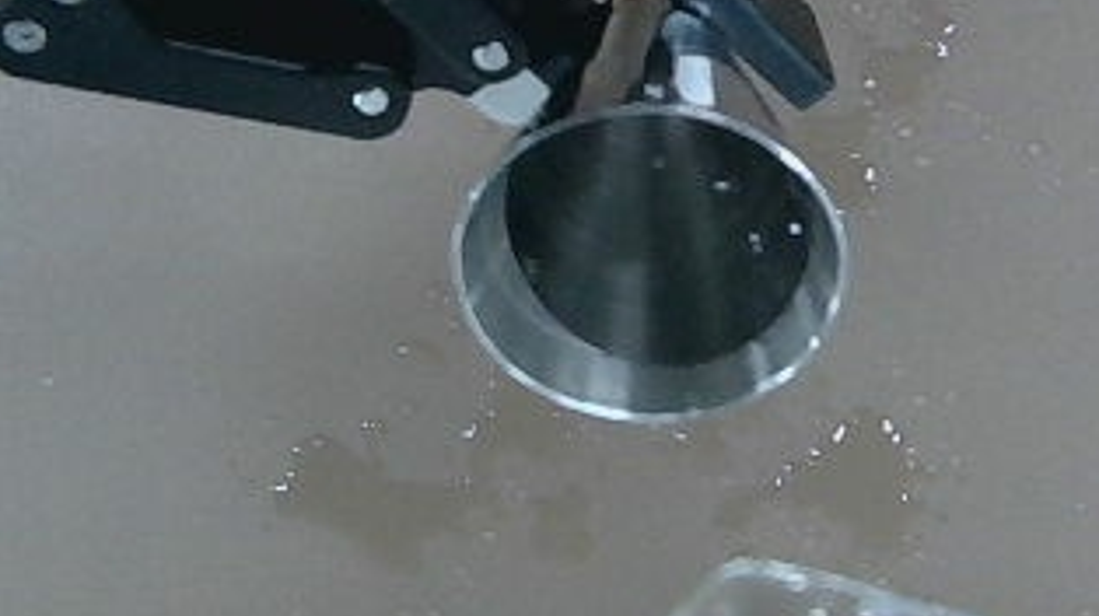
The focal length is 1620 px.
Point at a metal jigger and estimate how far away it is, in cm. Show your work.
Location: (649, 257)
Opposite edges: (552, 398), (766, 104)
Size in pixels = sqrt((766 - 552)^2 + (398 - 104)^2) = 364 px
Actual size ≈ 4.9 cm
Depth = focal length * actual size / size in pixels = 1620 * 4.9 / 364 = 21.8 cm
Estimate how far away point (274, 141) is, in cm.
42.2
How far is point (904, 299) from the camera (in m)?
0.412
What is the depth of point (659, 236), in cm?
21.1
